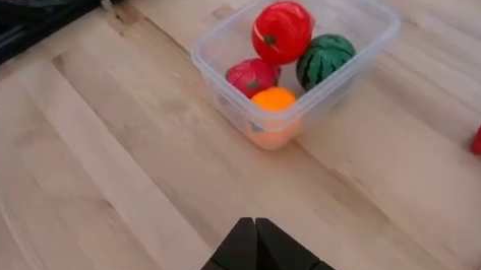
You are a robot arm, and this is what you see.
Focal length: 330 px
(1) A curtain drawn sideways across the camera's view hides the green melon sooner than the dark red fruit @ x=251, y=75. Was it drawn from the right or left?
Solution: Right
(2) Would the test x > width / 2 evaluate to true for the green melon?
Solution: Yes
